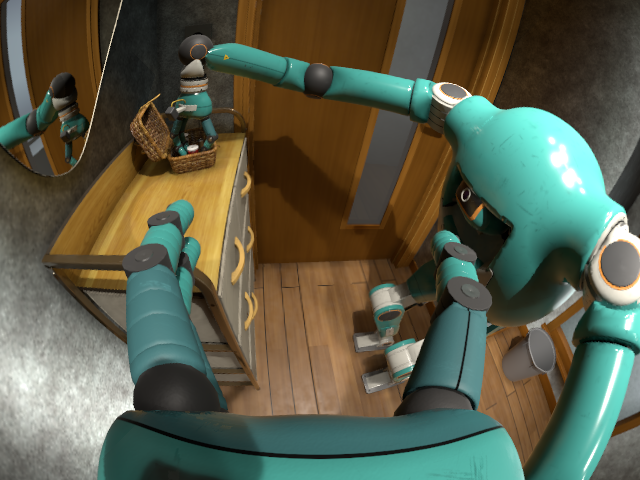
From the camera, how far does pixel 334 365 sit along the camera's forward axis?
99.7 cm

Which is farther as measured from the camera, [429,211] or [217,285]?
[429,211]

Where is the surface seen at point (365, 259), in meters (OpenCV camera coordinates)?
(0.274, 0.117, 1.449)

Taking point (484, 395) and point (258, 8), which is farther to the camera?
point (484, 395)

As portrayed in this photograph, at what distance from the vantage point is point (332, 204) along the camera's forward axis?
3.589 feet

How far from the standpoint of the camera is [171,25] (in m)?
0.41

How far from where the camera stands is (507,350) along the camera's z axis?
1.10 meters

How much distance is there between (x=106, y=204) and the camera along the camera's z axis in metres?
0.35

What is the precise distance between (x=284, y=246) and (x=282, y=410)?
2.596 feet

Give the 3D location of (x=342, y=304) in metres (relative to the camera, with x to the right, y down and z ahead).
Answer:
(0.116, 0.334, 1.229)

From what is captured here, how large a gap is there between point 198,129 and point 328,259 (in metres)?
1.00

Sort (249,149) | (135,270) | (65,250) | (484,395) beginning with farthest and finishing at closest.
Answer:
(484,395) → (249,149) → (65,250) → (135,270)

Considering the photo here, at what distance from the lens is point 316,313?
1.17 metres

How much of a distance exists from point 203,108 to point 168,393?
1.704 feet

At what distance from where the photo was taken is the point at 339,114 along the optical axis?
2.578 ft

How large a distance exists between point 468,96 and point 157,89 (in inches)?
32.96

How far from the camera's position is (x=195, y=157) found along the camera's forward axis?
472 mm

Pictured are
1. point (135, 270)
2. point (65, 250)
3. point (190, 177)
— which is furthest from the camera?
point (190, 177)

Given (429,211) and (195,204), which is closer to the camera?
(195,204)

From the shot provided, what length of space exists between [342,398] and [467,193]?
0.94 meters

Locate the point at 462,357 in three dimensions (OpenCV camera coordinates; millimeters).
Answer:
(38, 31, 52)

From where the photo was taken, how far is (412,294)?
70.6 centimetres

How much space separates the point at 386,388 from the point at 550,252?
3.102 ft
